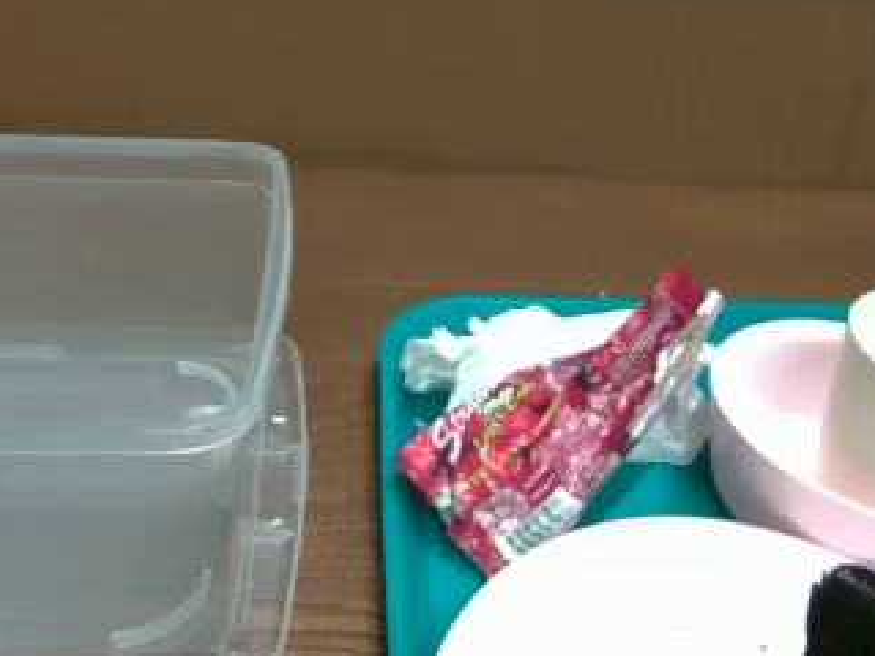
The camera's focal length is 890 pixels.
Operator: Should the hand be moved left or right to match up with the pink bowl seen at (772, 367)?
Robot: Right.
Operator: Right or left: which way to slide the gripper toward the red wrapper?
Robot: Right.
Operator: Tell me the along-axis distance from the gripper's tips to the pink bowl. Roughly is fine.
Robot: 0.24 metres.
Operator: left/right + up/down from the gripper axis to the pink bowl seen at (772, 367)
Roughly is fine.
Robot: Right by 0.16 metres, then down by 0.12 metres.
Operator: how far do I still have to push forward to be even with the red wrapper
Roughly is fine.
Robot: 0.19 metres.
